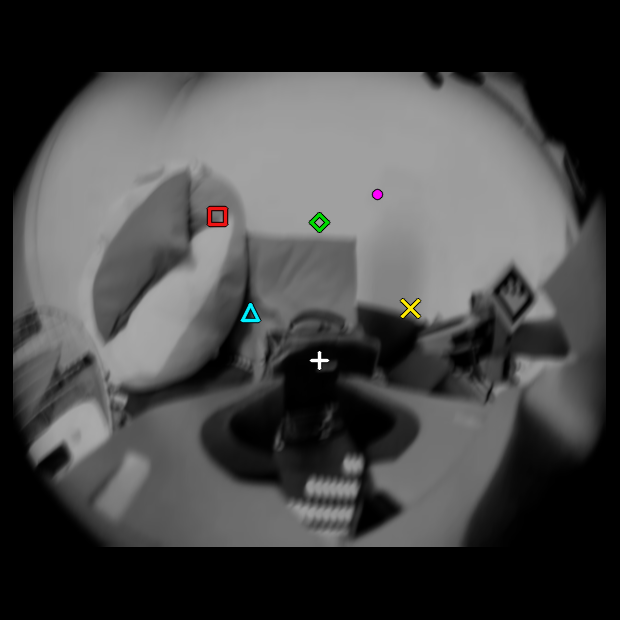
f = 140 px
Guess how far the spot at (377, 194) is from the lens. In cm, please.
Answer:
41.9 cm
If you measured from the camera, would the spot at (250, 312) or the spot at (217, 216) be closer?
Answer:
The spot at (217, 216)
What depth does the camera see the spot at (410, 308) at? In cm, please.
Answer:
52.4 cm
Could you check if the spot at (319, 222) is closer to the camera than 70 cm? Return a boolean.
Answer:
True
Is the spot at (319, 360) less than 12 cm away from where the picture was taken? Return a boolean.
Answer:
False
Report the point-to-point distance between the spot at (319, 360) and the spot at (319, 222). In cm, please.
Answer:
48.7 cm
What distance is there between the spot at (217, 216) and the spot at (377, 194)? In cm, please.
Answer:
54.6 cm
